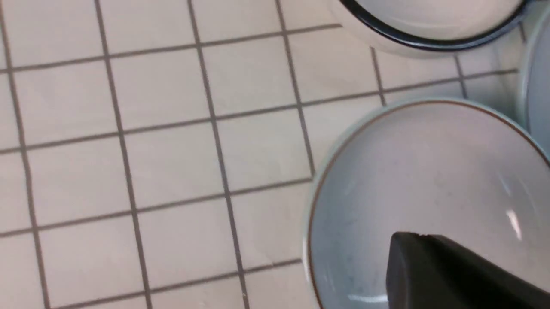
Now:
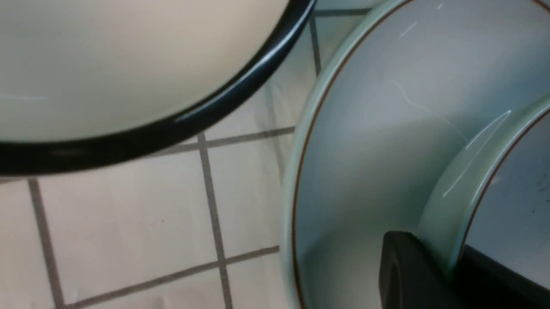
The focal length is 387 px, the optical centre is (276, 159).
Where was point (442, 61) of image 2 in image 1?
out of view
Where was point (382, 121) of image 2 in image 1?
out of view
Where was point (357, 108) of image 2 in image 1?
out of view
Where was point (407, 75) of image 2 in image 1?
out of view
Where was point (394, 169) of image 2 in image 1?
out of view
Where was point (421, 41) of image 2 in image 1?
out of view
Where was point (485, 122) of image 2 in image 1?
out of view
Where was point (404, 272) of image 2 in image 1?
on the gripper
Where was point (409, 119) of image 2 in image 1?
out of view
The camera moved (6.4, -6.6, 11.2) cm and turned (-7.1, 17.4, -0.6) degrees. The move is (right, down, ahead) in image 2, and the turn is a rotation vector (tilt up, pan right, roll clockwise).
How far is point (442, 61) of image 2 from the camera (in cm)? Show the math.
In image 1: out of view, so can't triangulate
Depth by eye ≈ 13.4 cm
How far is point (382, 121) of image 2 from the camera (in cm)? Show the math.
In image 1: out of view, so can't triangulate
Depth by eye ≈ 13.1 cm
